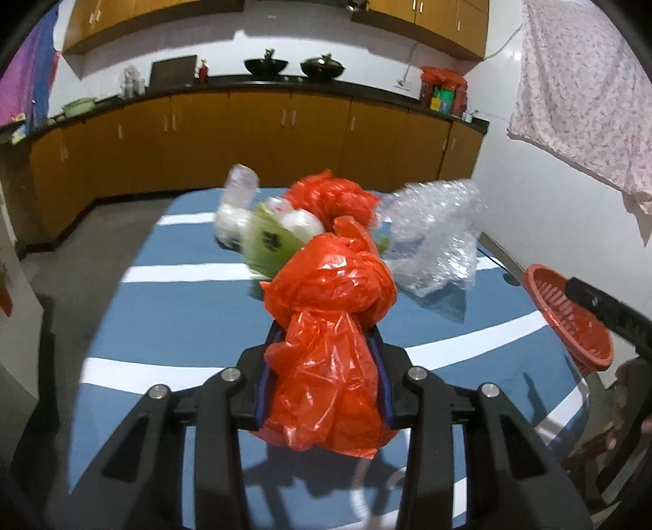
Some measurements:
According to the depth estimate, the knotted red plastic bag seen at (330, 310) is 9.6 cm from the camera.
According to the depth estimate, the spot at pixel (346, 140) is 149.0 cm from the camera.
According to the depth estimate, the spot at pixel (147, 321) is 19.5 cm from the camera.
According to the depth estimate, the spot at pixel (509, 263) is 140.0 cm from the camera.
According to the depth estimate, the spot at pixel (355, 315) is 9.9 cm from the camera.
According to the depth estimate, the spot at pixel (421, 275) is 25.2 cm from the camera.
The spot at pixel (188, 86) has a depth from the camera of 106.8 cm.
